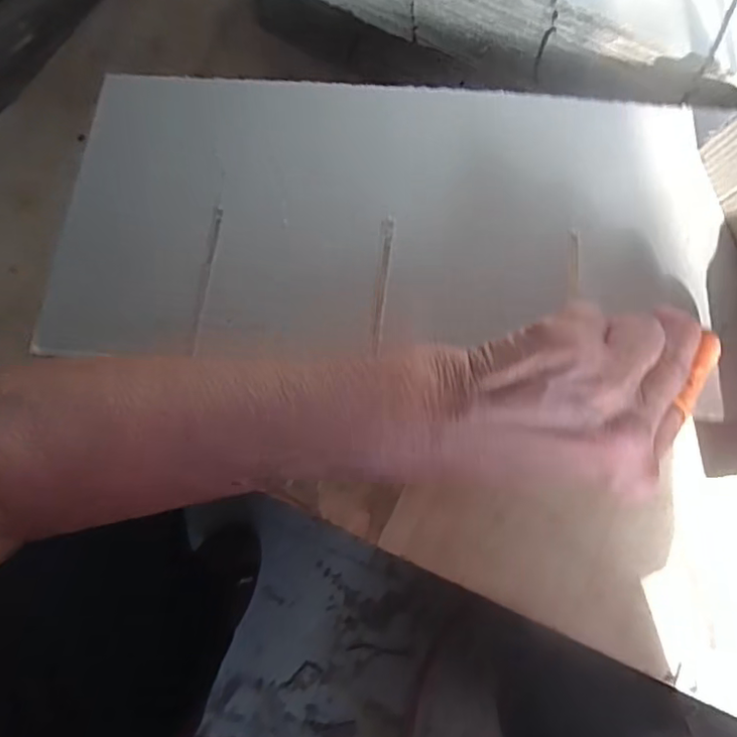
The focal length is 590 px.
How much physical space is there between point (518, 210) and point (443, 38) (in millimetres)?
171

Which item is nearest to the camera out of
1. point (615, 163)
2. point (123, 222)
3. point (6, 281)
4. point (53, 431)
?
point (53, 431)

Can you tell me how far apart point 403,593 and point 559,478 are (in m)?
0.530

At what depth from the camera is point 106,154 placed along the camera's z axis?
33.6cm

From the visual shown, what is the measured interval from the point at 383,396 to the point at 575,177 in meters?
0.158

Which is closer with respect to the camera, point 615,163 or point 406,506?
point 615,163

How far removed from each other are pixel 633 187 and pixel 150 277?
25.8 cm

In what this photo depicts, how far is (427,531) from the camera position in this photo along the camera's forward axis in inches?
15.60

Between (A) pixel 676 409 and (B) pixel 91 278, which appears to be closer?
(A) pixel 676 409

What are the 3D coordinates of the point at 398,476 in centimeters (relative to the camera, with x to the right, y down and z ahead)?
(1.3, 4.5, 24.8)

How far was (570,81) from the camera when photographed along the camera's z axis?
0.369 m

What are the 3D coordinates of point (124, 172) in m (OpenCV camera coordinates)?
(-0.135, -0.109, 0.332)

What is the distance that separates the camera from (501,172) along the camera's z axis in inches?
11.97

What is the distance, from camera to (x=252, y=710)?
27.45 inches

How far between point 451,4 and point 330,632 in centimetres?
64.9

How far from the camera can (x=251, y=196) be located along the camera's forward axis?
326 millimetres

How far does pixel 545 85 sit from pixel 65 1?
1.236ft

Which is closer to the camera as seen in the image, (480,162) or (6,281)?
(480,162)

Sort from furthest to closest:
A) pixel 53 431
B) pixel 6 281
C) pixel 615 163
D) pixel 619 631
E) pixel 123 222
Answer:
pixel 6 281
pixel 619 631
pixel 123 222
pixel 615 163
pixel 53 431

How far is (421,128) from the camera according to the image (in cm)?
31.4

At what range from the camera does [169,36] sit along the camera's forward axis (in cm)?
48.3

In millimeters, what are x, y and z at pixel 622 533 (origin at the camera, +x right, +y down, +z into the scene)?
(169, 109, 387)

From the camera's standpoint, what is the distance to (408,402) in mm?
245
